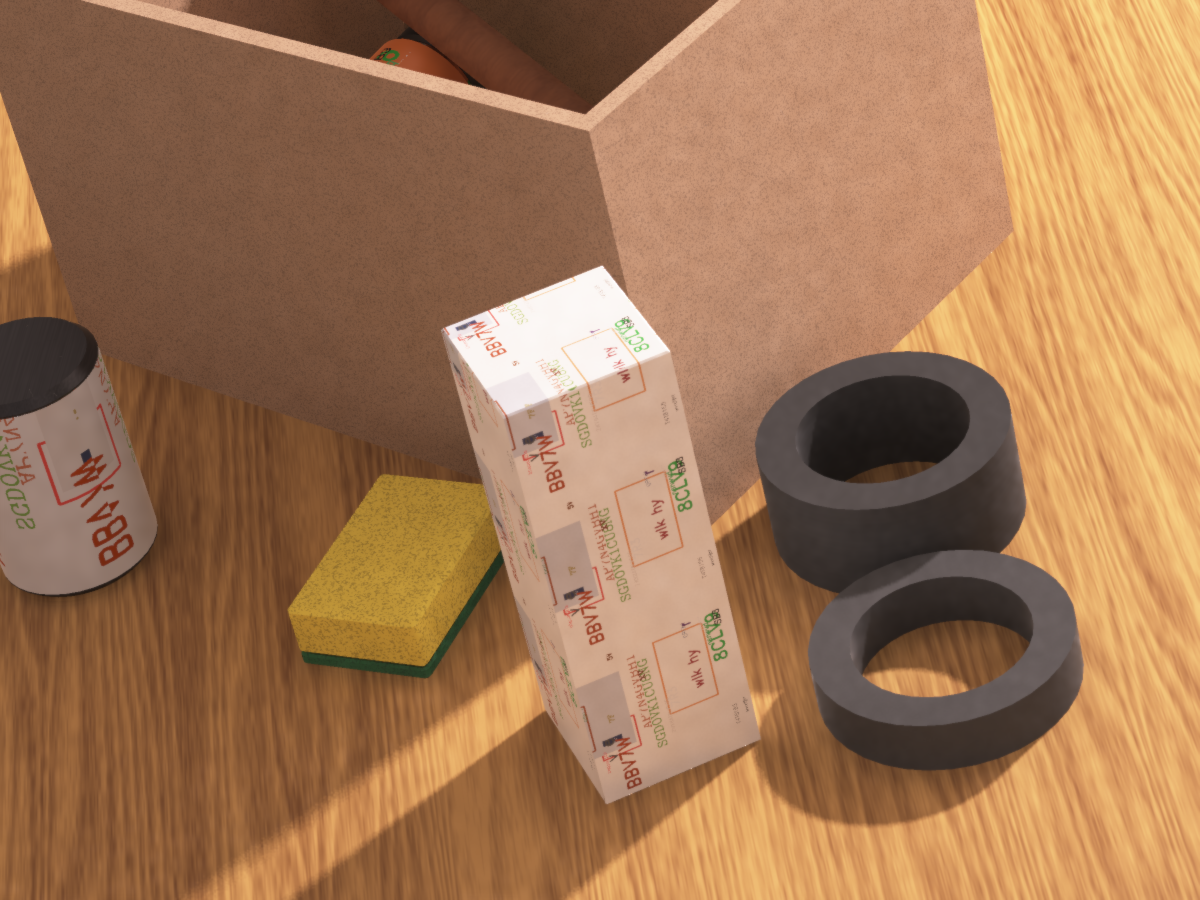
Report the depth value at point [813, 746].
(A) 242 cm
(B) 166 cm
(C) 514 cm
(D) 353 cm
(B) 166 cm
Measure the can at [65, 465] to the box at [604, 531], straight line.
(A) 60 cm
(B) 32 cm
(B) 32 cm
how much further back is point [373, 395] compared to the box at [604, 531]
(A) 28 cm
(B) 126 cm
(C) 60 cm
(A) 28 cm
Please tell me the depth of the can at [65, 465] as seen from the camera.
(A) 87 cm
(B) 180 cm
(B) 180 cm
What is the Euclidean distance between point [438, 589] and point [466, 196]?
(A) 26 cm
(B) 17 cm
(B) 17 cm
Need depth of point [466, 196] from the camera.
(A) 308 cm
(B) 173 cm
(B) 173 cm
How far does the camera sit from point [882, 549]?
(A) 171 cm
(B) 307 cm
(A) 171 cm
